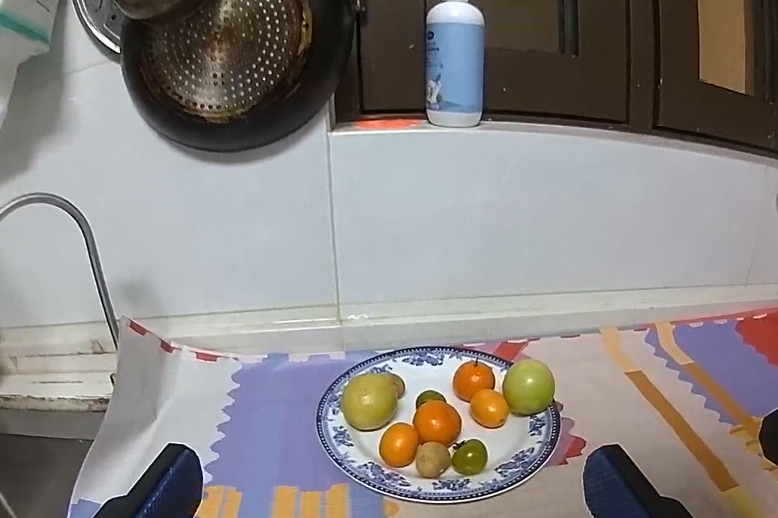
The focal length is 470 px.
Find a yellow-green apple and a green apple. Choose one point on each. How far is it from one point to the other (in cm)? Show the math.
Yellow-green apple: pixel (370, 402), depth ≈ 38.5 cm
Green apple: pixel (529, 385), depth ≈ 39.3 cm
Difference across the image ≈ 13.9 cm
Depth difference = 39.3 − 38.5 = 0.8 cm
Straight-line distance = √(difference across the image² + depth difference²) = √(13.9² + 0.8²) = 13.9 cm
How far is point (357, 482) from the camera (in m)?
0.35
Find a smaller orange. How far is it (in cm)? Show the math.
Pixel: (399, 443)
Edges: (390, 467), (405, 423)
Size in pixels = √((405 − 390)² + (467 − 423)²) = 46 px
Physical size ≈ 3.8 cm
Depth = focal length × physical size ÷ size in pixels = 470 × 3.8 ÷ 46 = 38.8 cm
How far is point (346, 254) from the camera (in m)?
0.48
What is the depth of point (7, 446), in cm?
38.4
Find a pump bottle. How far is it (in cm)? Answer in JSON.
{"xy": [455, 53], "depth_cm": 40.2}
